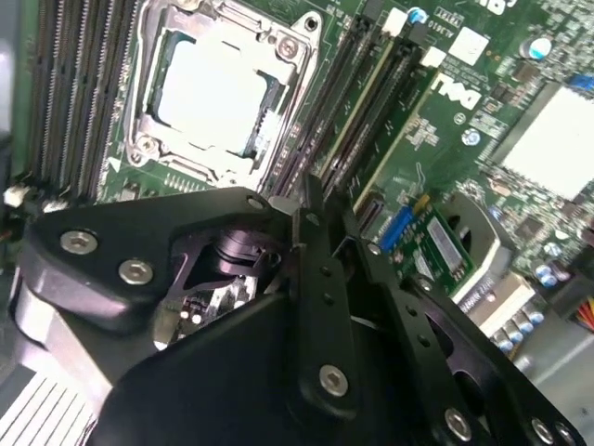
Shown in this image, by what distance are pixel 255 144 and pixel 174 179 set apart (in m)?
0.050

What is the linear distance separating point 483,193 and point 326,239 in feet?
0.403

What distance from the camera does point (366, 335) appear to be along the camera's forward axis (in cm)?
9.0

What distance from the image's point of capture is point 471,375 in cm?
9.7

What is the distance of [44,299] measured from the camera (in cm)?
6.7

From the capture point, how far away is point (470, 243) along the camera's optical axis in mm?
147

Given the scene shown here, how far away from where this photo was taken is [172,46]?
16.0 cm

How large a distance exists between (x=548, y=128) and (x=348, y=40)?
10.0cm

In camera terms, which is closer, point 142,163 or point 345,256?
point 345,256

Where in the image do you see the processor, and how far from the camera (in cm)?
(218, 92), 16.8 cm

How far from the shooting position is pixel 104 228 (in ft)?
0.249

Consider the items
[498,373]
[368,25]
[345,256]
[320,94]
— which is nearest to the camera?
[498,373]

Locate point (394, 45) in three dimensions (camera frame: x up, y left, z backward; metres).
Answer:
(0.073, -0.041, -0.151)

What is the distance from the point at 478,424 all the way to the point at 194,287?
2.83 inches

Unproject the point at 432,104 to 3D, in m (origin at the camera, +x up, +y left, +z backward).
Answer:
(0.055, -0.065, -0.174)

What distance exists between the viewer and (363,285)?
10.9 cm

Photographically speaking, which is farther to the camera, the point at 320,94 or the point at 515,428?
the point at 320,94

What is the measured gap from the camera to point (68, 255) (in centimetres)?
6.6
